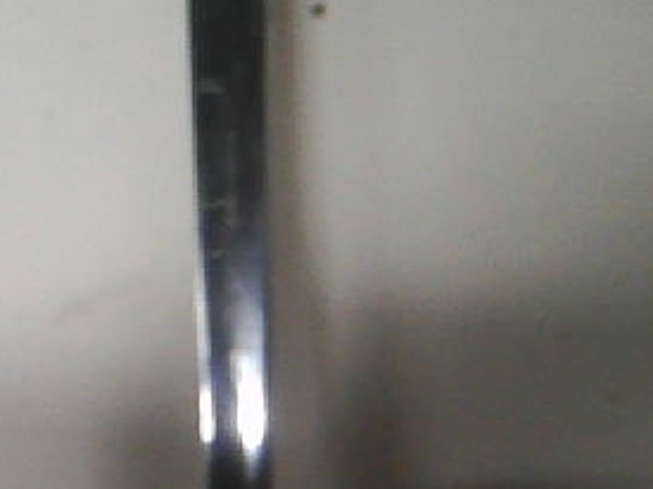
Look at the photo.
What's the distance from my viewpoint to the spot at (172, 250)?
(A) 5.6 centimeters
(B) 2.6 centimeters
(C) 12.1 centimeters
C
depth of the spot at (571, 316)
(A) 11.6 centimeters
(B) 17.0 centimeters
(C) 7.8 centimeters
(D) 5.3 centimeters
A
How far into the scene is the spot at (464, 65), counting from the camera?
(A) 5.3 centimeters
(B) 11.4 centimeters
B
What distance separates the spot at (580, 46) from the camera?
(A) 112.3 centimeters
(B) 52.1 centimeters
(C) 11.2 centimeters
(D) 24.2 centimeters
C
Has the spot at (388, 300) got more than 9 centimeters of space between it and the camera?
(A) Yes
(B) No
A
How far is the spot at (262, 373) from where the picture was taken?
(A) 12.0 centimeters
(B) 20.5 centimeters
A
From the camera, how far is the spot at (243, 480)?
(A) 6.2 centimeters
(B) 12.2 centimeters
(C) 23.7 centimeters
B
